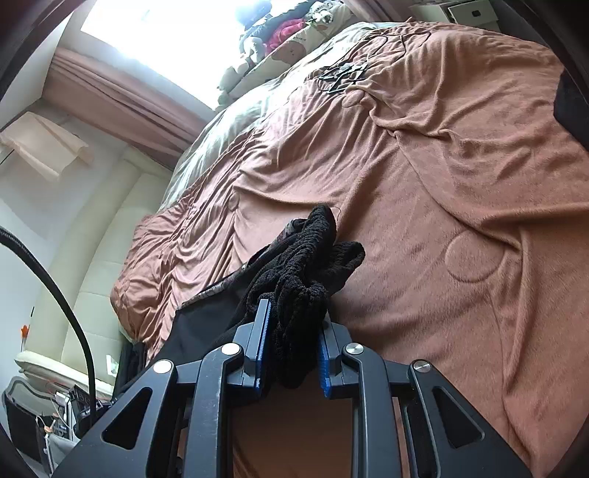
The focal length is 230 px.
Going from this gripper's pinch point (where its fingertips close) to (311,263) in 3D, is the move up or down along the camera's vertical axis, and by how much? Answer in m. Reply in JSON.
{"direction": "up", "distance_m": 0.031}

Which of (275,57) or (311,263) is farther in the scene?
(275,57)

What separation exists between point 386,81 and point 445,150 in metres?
0.230

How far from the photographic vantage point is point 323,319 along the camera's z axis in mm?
101

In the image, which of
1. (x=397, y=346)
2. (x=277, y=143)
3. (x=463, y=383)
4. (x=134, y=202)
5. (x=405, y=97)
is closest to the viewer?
(x=463, y=383)

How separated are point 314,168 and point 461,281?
29.7cm

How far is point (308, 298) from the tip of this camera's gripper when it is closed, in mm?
35

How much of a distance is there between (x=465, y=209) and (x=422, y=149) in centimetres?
10.2

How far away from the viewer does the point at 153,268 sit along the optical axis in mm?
810

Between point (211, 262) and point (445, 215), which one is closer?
point (445, 215)

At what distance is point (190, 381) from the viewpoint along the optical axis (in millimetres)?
65

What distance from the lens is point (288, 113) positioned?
57.8 cm

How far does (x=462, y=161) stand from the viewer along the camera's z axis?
172 mm

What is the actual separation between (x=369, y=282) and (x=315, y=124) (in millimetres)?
355

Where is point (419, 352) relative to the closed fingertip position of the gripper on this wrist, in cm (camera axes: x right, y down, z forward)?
(9.1, 3.5, 1.5)

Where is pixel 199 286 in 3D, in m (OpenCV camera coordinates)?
(-0.206, 0.073, 0.498)

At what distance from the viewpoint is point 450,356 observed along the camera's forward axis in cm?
12.5

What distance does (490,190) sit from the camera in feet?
0.464

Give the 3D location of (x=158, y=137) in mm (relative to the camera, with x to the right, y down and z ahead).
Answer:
(-969, -838, 1380)

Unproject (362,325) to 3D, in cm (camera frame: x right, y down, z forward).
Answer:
(6.1, 6.2, 19.4)

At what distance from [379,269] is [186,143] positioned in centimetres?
169.8

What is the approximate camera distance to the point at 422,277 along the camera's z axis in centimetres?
16.8

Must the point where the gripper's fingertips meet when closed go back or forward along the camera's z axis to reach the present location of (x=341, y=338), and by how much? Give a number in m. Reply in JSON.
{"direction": "back", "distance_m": 0.041}

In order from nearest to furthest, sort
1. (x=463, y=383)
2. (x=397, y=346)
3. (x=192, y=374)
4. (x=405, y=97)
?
(x=192, y=374), (x=463, y=383), (x=397, y=346), (x=405, y=97)

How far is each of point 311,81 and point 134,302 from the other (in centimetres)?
96.4

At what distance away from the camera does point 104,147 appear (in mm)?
1287

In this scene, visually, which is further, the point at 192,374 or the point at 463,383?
the point at 463,383
